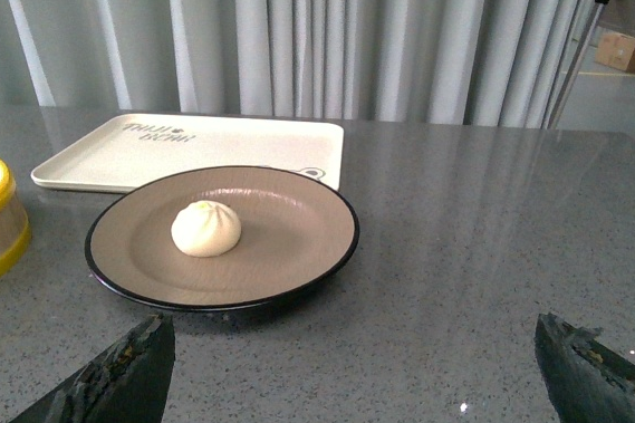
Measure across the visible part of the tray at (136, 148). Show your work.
Real size ≈ 38.6 cm
Edges: (58, 153), (340, 153)
Size in the image = 340 - 58 = 282 px
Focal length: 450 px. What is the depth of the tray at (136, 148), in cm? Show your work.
Distance = focal length · real size / size in the image = 450 · 38.6 / 282 = 61.6 cm
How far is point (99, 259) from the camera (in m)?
0.34
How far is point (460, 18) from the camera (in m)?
0.70
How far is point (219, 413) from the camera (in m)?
0.27
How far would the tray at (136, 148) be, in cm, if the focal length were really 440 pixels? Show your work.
Distance = focal length · real size / size in the image = 440 · 38.6 / 282 = 60.2 cm
